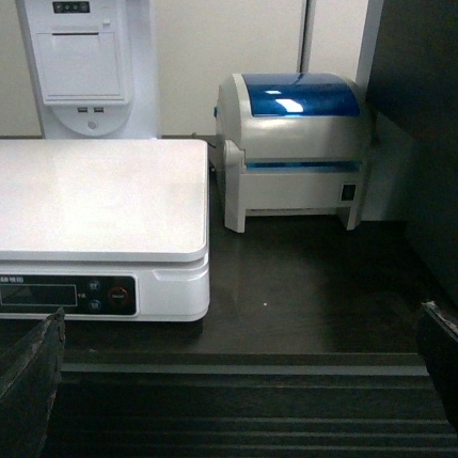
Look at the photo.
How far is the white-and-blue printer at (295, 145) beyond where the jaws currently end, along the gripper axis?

Approximately 15.6 inches

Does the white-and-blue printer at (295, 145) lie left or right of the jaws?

Right

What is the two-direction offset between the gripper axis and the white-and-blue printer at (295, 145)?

3.9 inches right, then 3.7 inches down

